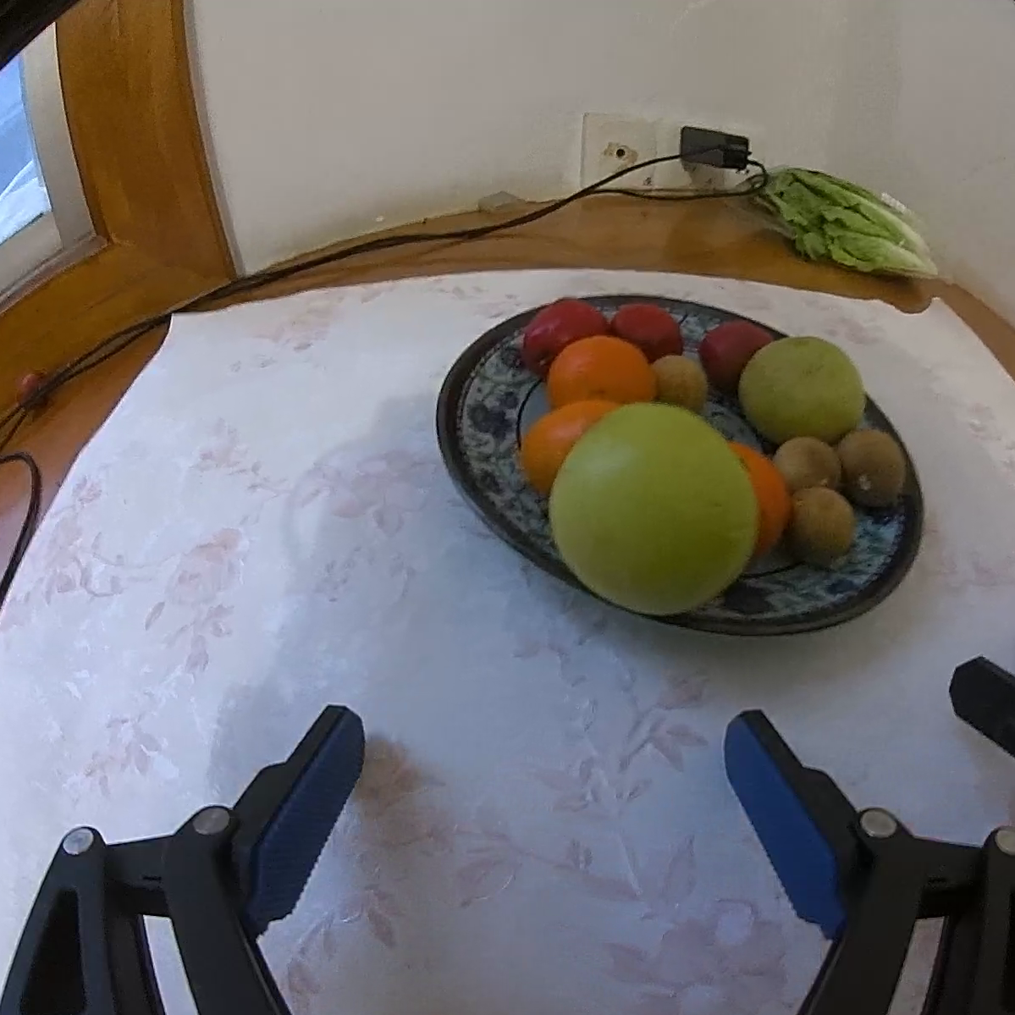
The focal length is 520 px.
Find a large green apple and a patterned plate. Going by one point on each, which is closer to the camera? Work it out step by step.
Large green apple: at (654, 520), depth ≈ 9.3 cm
Patterned plate: at (489, 401), depth ≈ 17.9 cm
Comparison: 9.3 < 17.9
Closer to the camera: large green apple
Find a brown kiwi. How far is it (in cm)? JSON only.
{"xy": [870, 455], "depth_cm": 14.5}
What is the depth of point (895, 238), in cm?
32.9
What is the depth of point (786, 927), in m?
0.09
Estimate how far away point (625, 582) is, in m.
0.10
